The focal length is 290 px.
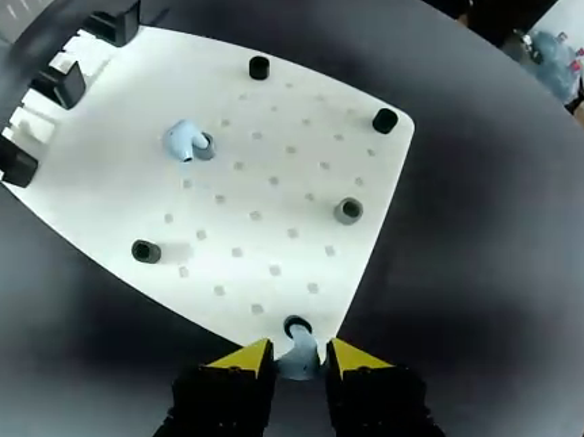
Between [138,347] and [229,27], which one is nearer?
[138,347]

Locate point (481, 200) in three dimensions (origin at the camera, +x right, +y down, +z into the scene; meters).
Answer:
(0.126, -0.014, 0.161)

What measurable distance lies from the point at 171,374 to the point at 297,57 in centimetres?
20.8

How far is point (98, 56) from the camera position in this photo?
160 millimetres

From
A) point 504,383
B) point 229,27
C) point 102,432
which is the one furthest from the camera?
point 229,27

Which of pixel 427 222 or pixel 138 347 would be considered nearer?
pixel 138 347

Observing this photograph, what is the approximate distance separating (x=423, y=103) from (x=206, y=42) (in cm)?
15.6

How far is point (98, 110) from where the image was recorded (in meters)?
0.15

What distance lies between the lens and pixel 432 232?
0.15 meters

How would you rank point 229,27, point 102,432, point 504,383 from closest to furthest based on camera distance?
point 102,432
point 504,383
point 229,27

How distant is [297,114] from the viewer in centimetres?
15.6

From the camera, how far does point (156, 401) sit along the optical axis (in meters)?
0.12

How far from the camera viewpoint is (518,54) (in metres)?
1.11

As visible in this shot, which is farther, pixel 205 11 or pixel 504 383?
pixel 205 11

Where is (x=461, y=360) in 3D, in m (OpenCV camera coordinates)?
(0.102, 0.085, 0.136)

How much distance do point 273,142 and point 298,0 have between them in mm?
154

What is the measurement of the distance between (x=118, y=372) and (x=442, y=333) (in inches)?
7.30

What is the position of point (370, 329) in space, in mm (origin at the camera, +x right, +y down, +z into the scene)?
(40, 57, 137)

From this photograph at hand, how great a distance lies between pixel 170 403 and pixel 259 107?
17.2 cm

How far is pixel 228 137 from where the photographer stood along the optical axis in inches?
5.89

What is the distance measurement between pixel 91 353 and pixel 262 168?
0.14 m

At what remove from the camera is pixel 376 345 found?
0.443ft

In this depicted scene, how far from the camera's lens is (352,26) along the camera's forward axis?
19.0 cm
